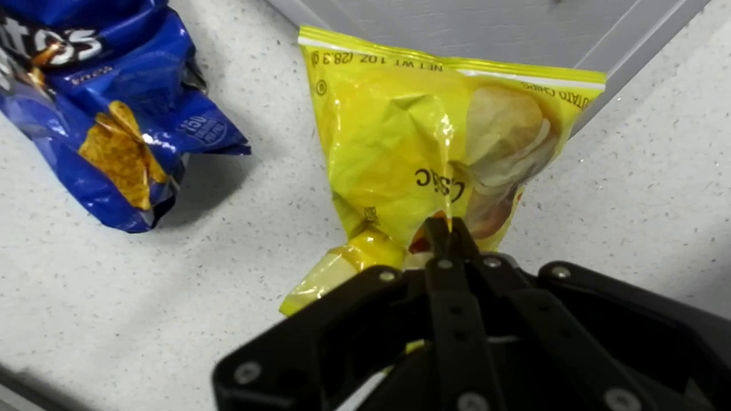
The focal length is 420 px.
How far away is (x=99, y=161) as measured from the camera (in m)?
0.18

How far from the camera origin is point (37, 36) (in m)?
0.17

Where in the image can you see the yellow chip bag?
[388, 152]

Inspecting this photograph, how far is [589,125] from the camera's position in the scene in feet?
0.77

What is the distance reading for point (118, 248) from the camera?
258 mm

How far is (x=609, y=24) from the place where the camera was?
0.21m

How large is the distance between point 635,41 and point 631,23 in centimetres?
1.1

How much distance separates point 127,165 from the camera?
0.18 m

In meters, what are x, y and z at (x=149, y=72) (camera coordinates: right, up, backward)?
(-0.096, 0.056, -0.182)

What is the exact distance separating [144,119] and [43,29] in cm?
5.6

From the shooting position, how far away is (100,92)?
16.8cm

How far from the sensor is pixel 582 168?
0.24 meters

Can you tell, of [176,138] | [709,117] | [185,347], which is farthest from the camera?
[185,347]

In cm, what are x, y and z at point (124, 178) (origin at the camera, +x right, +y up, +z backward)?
(-10.9, 1.0, -18.5)

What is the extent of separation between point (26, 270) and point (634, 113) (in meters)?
0.38

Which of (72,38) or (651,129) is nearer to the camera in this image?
(72,38)

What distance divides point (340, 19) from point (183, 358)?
0.792ft
